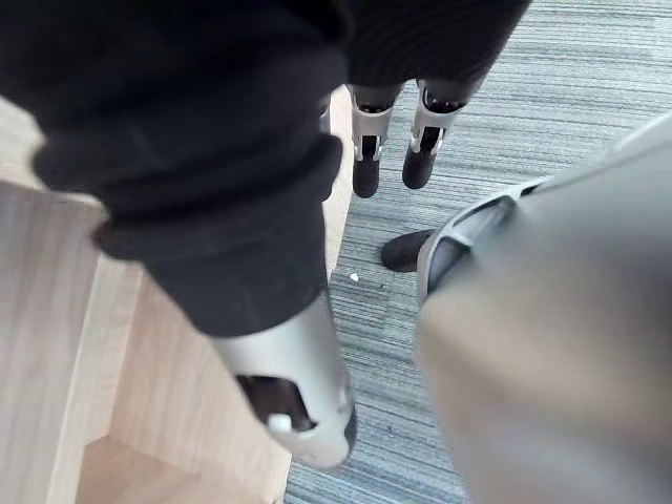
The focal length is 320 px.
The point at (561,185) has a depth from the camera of 15.7 centimeters.
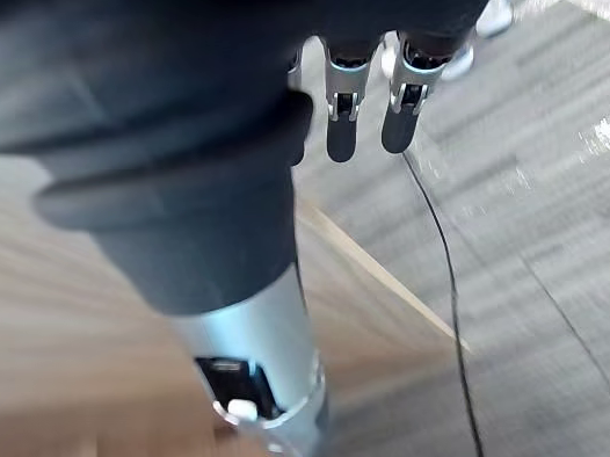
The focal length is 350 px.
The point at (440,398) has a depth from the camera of 65.7 centimeters.
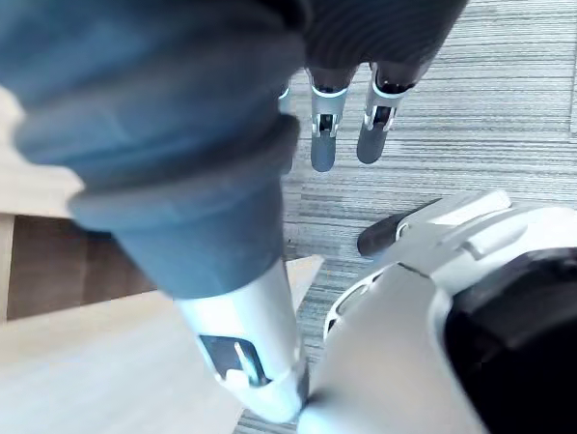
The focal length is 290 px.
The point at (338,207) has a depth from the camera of 60.5 centimeters.
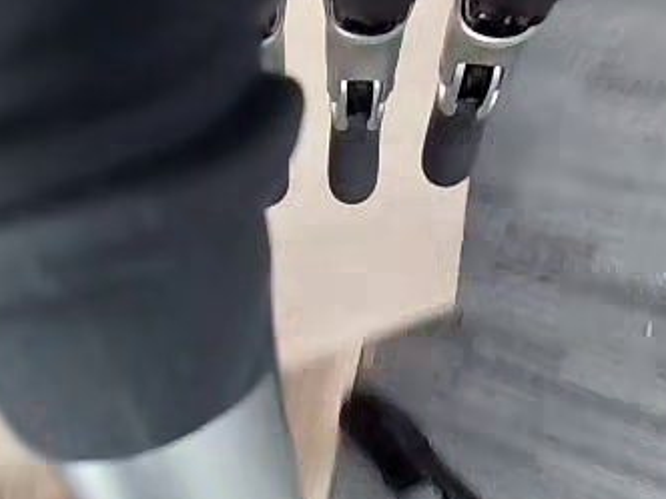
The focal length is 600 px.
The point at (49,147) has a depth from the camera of 5.0 centimeters.
